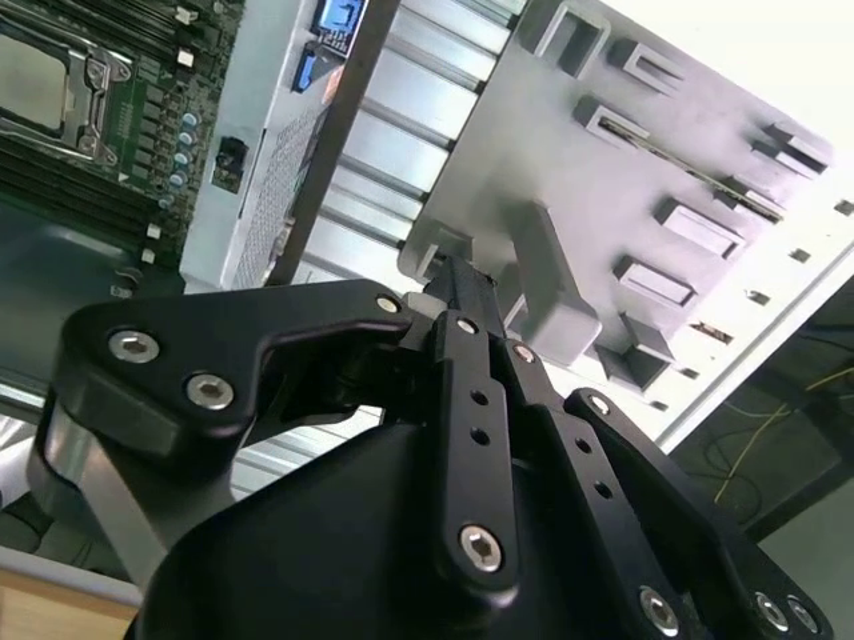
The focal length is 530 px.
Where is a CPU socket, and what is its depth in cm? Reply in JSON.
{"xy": [58, 76], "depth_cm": 30.5}
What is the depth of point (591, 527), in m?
0.076
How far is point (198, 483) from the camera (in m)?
0.073
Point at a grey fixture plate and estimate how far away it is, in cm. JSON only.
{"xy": [523, 152], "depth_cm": 33.8}
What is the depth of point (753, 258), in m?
0.378
